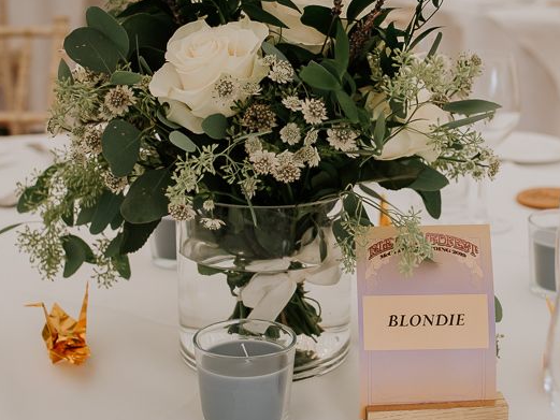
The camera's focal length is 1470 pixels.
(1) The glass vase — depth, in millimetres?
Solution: The camera depth at the glass vase is 1146 millimetres.
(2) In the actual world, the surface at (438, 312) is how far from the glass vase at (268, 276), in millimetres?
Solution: The surface at (438, 312) and the glass vase at (268, 276) sit about 133 millimetres from each other.
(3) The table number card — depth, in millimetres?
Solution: From the look of it, the table number card is 1135 millimetres from the camera.
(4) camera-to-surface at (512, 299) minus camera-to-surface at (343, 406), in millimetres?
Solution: The camera's distance to the surface at (512, 299) is greater than its distance to the surface at (343, 406) by 210 millimetres.
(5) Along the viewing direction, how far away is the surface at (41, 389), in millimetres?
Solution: Measured from the camera, the surface at (41, 389) is 1215 millimetres away.
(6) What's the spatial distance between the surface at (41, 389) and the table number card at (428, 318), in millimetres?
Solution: The surface at (41, 389) and the table number card at (428, 318) are 324 millimetres apart.
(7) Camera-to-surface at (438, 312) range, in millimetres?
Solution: The surface at (438, 312) sits 1134 millimetres from the camera.
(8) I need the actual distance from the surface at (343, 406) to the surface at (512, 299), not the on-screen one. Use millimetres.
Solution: distance from the surface at (343, 406) to the surface at (512, 299) is roughly 283 millimetres
